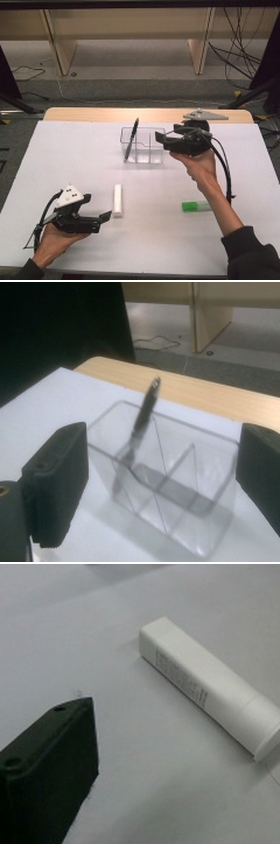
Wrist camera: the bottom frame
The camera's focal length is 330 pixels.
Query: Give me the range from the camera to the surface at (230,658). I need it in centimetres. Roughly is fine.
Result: about 19 centimetres
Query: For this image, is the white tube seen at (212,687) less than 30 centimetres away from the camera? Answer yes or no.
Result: yes
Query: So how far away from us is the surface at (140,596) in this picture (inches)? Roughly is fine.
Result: about 9 inches
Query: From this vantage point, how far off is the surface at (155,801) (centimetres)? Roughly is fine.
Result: about 14 centimetres
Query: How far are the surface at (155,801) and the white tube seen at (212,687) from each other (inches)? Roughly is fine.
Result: about 2 inches
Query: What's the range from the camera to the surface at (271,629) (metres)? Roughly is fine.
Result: about 0.20 metres
